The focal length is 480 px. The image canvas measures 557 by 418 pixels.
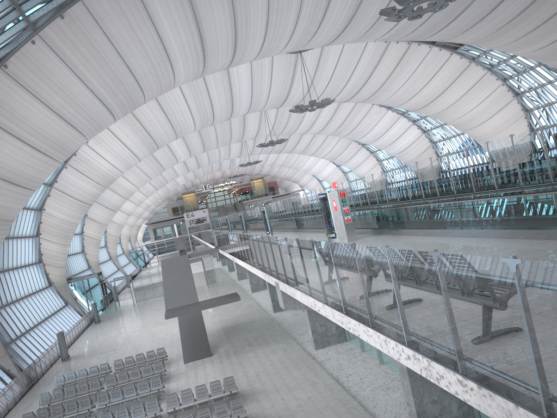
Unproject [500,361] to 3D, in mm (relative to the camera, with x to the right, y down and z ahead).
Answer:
(1585, 1088, 3440)

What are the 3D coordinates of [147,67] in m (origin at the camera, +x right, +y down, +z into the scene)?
(-6.99, -7.57, 25.77)

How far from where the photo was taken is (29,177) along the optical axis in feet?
85.4

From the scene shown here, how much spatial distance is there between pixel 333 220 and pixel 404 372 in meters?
6.98

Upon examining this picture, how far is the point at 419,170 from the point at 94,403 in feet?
52.3

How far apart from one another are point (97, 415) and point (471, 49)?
4148 centimetres

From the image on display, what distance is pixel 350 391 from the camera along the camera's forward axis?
55.0 feet

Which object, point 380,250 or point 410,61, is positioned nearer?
point 380,250

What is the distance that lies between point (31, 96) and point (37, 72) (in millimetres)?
1258

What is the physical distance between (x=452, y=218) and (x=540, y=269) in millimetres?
9883

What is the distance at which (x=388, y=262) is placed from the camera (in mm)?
4983

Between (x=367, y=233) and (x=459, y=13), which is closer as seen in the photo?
(x=367, y=233)

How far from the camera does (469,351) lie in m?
3.83

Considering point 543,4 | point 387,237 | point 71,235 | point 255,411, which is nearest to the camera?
point 387,237

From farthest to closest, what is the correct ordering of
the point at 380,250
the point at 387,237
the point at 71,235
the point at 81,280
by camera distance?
1. the point at 81,280
2. the point at 71,235
3. the point at 387,237
4. the point at 380,250

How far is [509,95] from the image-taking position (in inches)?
1911

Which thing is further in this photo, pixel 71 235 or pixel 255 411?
pixel 71 235

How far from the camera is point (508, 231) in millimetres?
10143

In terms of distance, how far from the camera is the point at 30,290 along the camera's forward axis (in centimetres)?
3727

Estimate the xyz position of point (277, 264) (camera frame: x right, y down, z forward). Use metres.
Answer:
(-0.03, 1.30, 11.26)

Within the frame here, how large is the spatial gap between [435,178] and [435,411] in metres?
7.01

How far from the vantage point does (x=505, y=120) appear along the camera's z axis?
50737 millimetres

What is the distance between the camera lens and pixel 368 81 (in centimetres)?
4740
